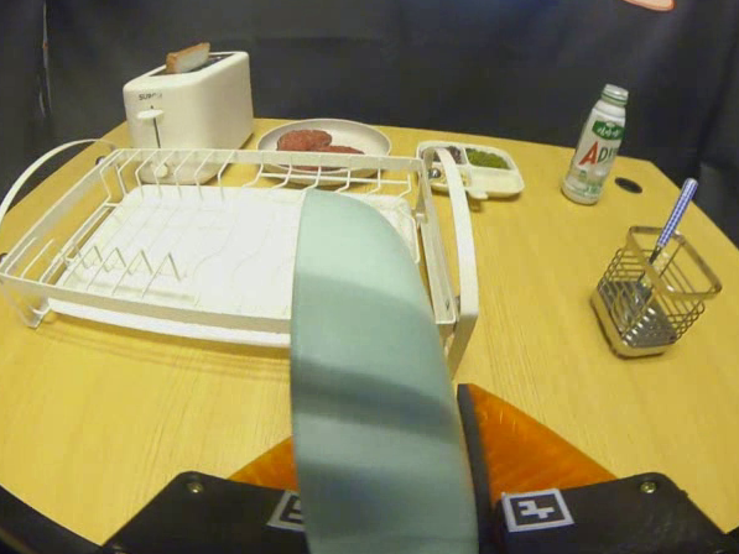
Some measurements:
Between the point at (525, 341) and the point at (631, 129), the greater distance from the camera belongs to the point at (631, 129).
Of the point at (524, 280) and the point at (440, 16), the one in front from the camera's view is the point at (524, 280).
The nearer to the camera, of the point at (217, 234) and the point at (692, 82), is the point at (217, 234).
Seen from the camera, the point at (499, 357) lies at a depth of 31.5 centimeters.
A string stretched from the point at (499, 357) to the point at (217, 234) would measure 31.6 centimeters.
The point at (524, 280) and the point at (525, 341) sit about 8.9 centimeters from each other.
